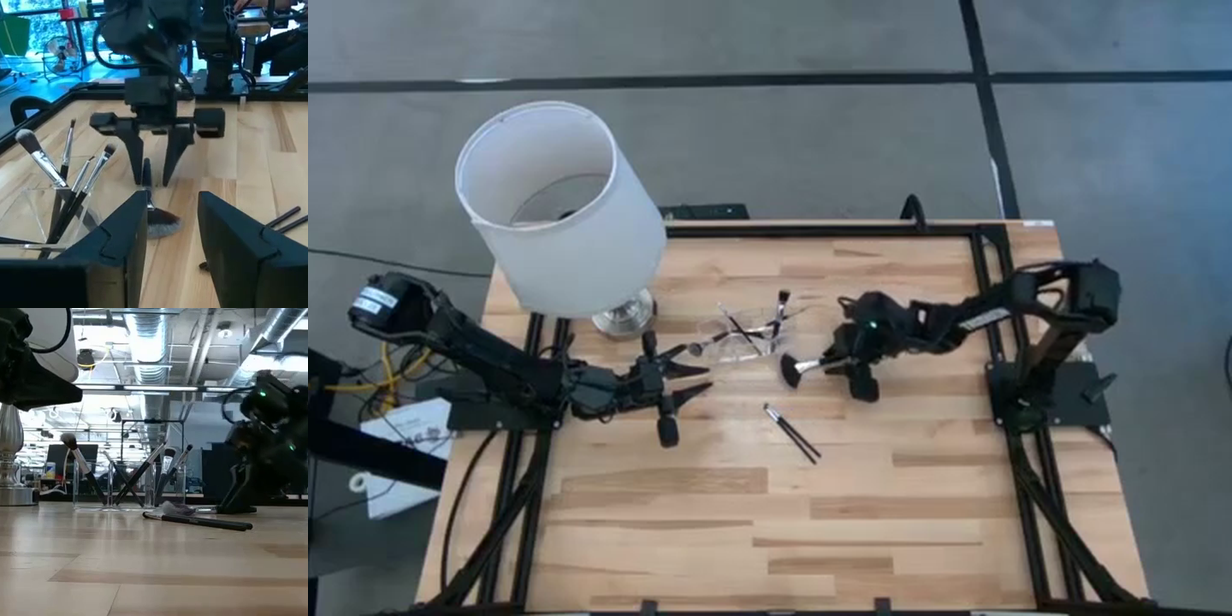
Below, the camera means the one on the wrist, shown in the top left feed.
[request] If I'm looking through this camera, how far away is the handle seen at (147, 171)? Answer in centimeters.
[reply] 37.8 cm
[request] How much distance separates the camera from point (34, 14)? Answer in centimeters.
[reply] 399.5 cm
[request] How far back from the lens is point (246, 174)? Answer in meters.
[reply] 0.387 m
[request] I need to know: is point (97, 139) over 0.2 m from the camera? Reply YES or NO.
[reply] YES
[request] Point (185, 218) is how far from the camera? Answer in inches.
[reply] 12.8 in
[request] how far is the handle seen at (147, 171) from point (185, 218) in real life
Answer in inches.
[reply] 3.4 in
